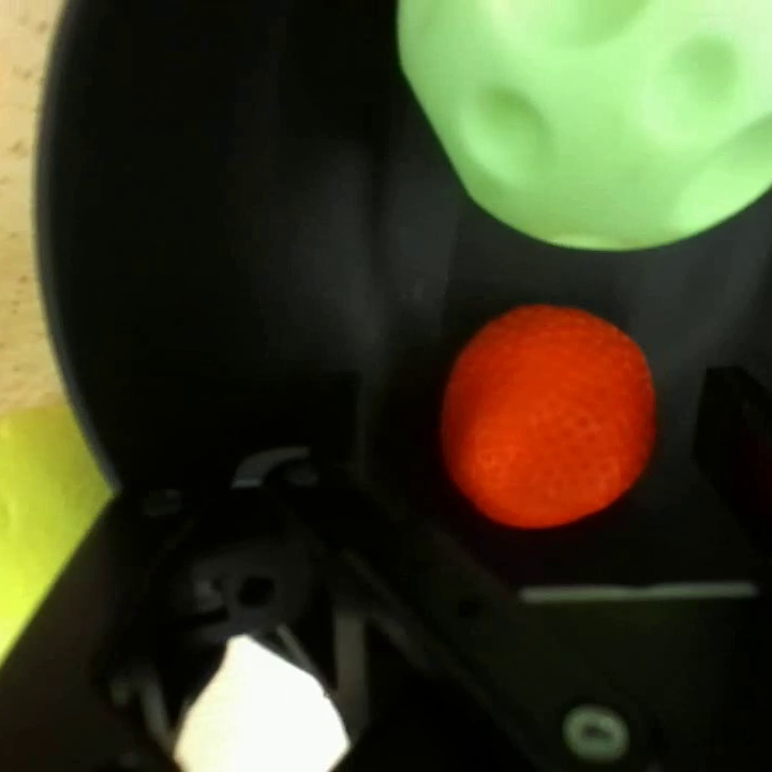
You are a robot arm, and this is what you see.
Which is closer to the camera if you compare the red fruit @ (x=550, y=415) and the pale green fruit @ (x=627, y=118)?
the pale green fruit

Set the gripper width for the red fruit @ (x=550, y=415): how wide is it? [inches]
1.6 inches

